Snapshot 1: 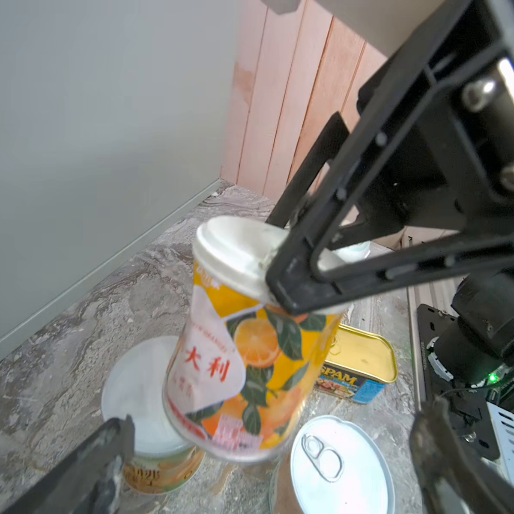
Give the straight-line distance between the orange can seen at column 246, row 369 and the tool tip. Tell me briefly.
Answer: 19 mm.
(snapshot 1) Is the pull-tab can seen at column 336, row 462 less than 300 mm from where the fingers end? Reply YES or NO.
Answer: YES
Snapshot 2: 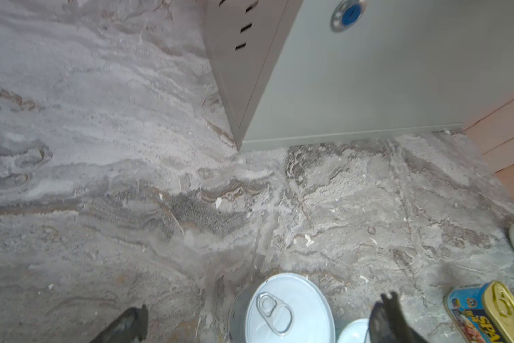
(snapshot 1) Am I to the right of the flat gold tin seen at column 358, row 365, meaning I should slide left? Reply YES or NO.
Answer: NO
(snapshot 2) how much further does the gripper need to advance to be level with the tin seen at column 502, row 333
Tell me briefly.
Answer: That'd be 99 mm.
